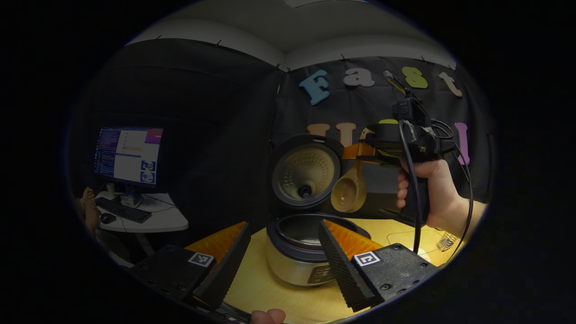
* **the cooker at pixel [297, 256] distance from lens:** 180 mm.
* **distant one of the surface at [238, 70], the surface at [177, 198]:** The surface at [238, 70].
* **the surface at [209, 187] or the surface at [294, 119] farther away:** The surface at [294, 119].
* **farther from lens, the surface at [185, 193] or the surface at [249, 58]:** The surface at [249, 58].
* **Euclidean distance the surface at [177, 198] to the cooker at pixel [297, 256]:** 811 mm.
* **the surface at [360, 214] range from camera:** 672 mm.
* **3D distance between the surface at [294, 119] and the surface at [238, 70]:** 603 mm.
